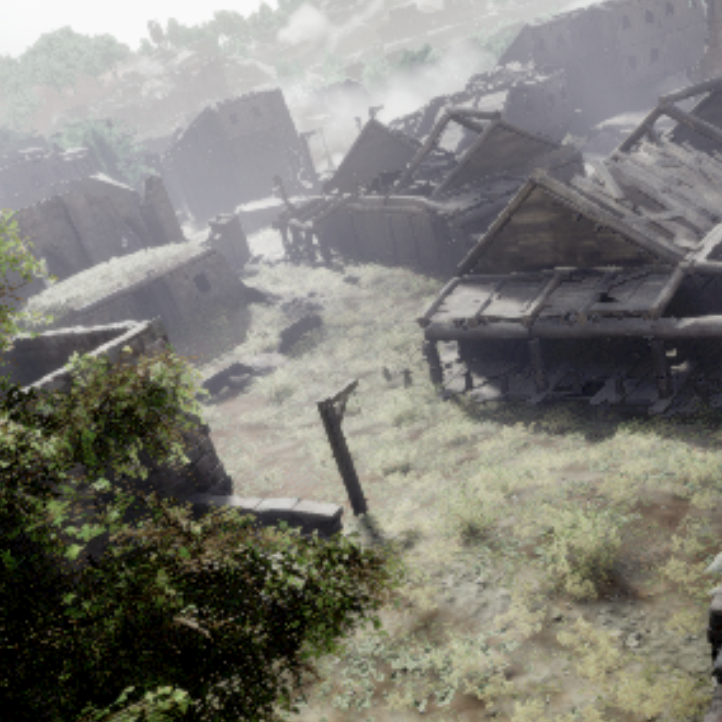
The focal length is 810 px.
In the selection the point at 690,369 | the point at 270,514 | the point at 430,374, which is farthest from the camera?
the point at 430,374

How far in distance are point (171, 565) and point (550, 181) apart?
22442 mm

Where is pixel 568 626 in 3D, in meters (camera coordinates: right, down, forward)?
(4.06, 5.19, 15.02)

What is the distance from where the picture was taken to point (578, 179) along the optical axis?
89.8 ft

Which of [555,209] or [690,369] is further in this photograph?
[555,209]

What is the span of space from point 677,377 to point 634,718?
42.7 ft

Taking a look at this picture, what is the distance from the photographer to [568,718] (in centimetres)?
1249

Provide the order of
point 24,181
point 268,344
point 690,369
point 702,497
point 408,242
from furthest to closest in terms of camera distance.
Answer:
point 24,181, point 408,242, point 268,344, point 690,369, point 702,497

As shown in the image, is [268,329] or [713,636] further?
[268,329]

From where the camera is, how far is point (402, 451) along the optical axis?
24647 millimetres

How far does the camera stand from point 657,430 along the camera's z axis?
864 inches

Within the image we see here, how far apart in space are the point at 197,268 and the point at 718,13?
1421 inches

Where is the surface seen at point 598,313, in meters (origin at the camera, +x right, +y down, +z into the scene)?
(7.23, -1.34, 24.62)

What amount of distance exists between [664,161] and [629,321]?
26.8ft

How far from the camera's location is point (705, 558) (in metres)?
16.3

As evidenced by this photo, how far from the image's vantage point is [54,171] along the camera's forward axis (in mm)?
67958

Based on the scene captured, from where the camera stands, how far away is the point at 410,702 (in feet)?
45.4

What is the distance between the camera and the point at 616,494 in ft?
60.5

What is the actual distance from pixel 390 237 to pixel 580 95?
108ft

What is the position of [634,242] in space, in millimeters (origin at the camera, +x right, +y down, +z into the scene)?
(8420, -3516, 25193)

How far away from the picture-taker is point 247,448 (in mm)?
27908

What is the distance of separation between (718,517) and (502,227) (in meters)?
13.9
